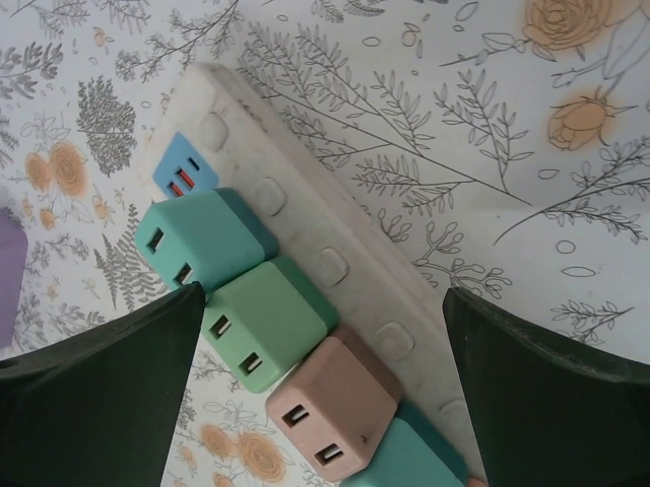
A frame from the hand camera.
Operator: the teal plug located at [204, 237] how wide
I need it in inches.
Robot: 1.8 in wide.
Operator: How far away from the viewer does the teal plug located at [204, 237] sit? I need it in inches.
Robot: That's 6.0 in.
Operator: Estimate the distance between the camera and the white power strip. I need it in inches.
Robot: The depth is 6.4 in.
